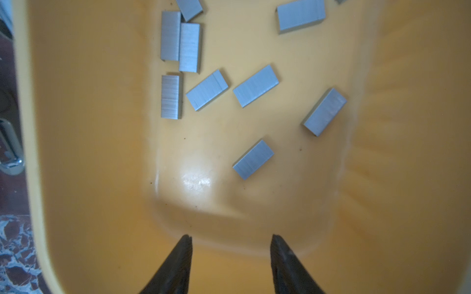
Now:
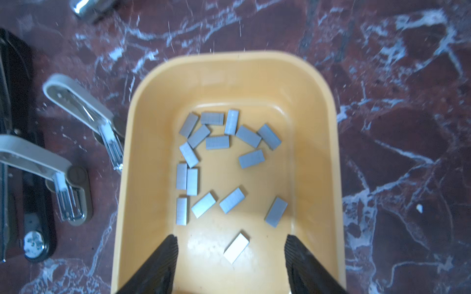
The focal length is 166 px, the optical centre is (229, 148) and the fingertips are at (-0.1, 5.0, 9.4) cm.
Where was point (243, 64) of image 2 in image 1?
out of view
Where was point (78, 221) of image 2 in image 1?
[15, 168]
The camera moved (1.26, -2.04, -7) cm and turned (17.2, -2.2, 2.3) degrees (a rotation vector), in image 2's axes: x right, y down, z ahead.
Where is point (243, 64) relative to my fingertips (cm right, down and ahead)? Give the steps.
Match in image 1: out of view, so can't triangulate
Depth: about 14.1 cm
Right of the camera: about 1.2 cm
Down from the camera: about -6.7 cm
Offset = (right, down, depth) - fingertips = (1.2, -6.7, 14.1) - (-0.1, 5.0, 9.4) = (1.3, -11.7, 4.7) cm
Is that point where the fingertips would close? no
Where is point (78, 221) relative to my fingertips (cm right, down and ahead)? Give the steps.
Match in image 1: (15, 168)
Lens distortion: small
Without the rotation = (15, 168) rotated by (-17.2, 2.2, -2.3) degrees = (15, 229)
Parallax in x = 15 - 78 = -63 px
Pixels from centre = 15 - 229 = -214 px
Depth = (focal length * move right - pixels from centre * move ahead) / parallax = (166 * 1.26 - (-214) * (-7)) / (-63) = (209.16 - 1498) / (-63) = -1288.84 / (-63) = 20.5 cm
Right of the camera: about -18.6 cm
Down from the camera: about 8.5 cm
Offset = (right, down, depth) - fingertips = (-18.6, 8.5, 20.5) - (-0.1, 5.0, 9.4) = (-18.5, 3.5, 11.1) cm
Is that point where the fingertips would close? no
